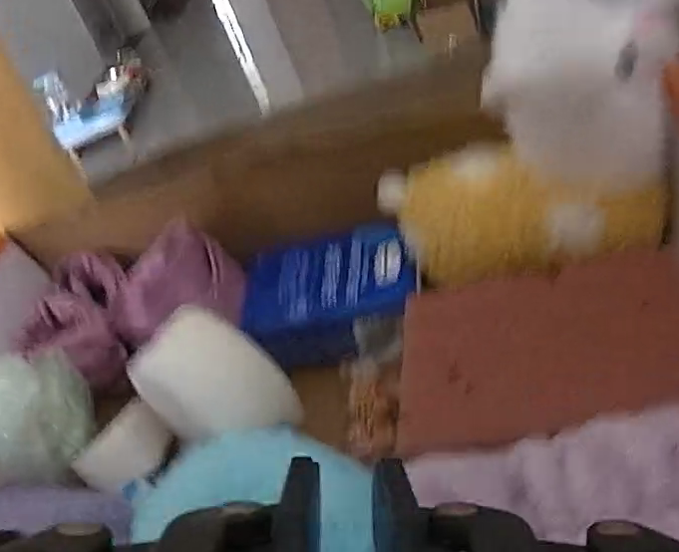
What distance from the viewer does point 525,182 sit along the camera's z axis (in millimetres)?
256

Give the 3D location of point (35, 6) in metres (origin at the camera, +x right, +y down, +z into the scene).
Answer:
(-1.297, -1.160, 2.849)

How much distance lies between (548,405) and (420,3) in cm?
202.5

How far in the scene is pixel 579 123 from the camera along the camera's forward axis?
22.9 centimetres

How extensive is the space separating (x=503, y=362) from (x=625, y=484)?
67 millimetres

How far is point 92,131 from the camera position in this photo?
278.5 cm

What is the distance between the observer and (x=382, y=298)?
28.6 centimetres

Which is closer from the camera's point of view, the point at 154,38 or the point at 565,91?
the point at 565,91

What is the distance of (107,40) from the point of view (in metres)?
3.500

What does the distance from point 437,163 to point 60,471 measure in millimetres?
193

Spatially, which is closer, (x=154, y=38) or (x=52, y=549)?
(x=52, y=549)

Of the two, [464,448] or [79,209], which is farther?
[79,209]

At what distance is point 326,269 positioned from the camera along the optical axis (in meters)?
0.309

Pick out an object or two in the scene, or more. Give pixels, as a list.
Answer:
- blue plush (240, 479)

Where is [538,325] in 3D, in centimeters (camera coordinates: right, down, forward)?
(6.5, 1.6, 23.6)

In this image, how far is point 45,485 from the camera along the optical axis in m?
0.268

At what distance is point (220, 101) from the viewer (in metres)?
2.747

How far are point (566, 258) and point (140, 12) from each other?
392.5 cm
